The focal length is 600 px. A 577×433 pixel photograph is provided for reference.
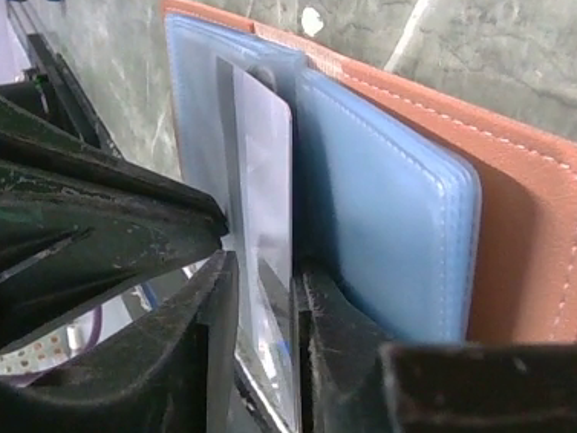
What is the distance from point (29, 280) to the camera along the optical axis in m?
0.173

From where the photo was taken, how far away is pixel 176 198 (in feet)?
0.567

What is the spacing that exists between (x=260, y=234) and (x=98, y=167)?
0.053m

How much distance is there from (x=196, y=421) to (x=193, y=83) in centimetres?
10.4

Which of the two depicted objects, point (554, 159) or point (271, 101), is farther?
point (271, 101)

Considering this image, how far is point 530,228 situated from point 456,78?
2.8cm

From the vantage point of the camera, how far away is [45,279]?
0.174 m

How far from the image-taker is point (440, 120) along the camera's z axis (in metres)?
0.096

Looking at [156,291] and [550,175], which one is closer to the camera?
[550,175]

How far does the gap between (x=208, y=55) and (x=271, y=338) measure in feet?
0.251

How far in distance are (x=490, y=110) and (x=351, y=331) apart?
39 mm

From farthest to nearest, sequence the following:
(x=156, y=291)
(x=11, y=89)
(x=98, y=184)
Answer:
(x=11, y=89), (x=156, y=291), (x=98, y=184)

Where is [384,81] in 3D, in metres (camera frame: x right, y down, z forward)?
(0.017, -0.024, 0.106)

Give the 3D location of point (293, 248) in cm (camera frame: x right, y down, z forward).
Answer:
(0.1, 0.8, 14.4)

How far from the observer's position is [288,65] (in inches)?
5.04

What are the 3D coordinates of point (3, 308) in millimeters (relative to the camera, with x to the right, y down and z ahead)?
(-84, 27, 177)

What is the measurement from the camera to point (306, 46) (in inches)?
5.11

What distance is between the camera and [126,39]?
10.52 inches

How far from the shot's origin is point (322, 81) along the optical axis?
0.396ft

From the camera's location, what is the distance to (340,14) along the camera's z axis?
0.396ft

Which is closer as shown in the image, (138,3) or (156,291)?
(138,3)

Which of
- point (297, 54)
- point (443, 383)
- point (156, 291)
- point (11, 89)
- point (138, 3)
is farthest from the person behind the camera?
point (11, 89)
